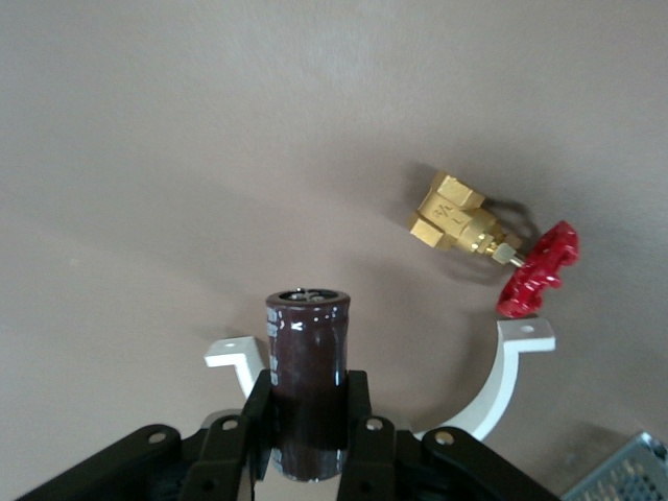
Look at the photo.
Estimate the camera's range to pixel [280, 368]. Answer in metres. Seen from the camera, pixel [280, 368] lies at a depth of 0.138 m.
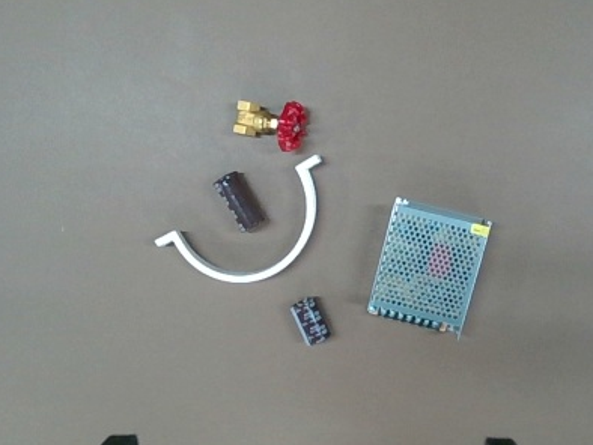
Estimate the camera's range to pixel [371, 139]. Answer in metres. Seen from the camera, pixel [371, 139] lies at a depth of 0.626 m.
